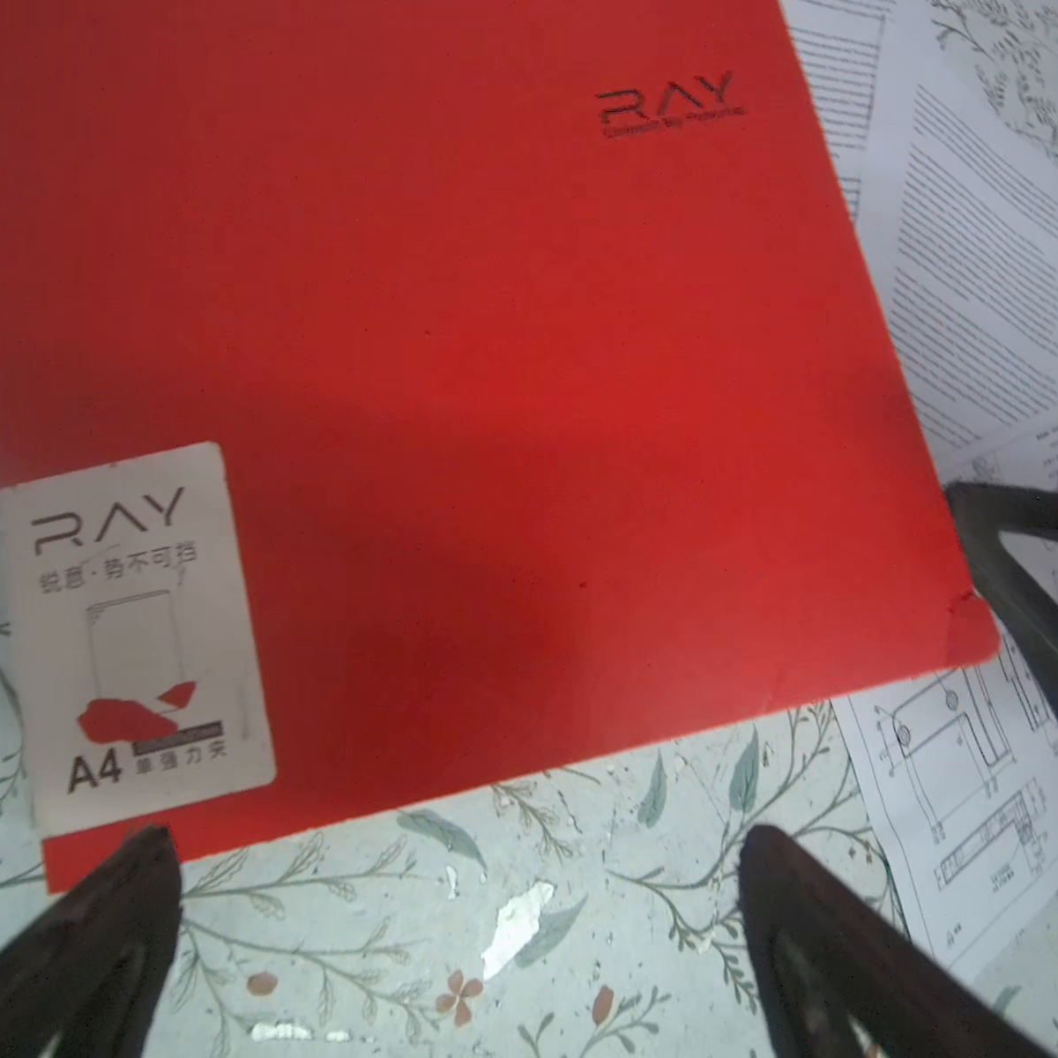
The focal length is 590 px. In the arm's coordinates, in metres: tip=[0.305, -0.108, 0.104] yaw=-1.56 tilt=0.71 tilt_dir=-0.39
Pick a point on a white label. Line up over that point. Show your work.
White label: at (137, 622)
Spot straight below the gripper: (393, 793)
Offset right in the image ≈ -0.059 m
Offset up in the image ≈ 0.038 m
Image right, in the arm's axes = (cos(yaw), sin(yaw)) = (cos(-1.56), sin(-1.56)) = (0.011, -1.000)
Image up, in the arm's axes = (-sin(yaw), cos(yaw)) = (1.000, 0.011)
Move = offset right × image right + offset up × image up = -0.059 × (0.011, -1.000) + 0.038 × (1.000, 0.011) = (0.037, 0.059) m
Target = tip + move = (0.305, -0.108) + (0.037, 0.059) = (0.342, -0.049) m
Length of the move = √(0.037² + 0.059²) = 0.070 m
Lined up before the move (within 0.02 m)? 0.070 ≥ 0.02, so no
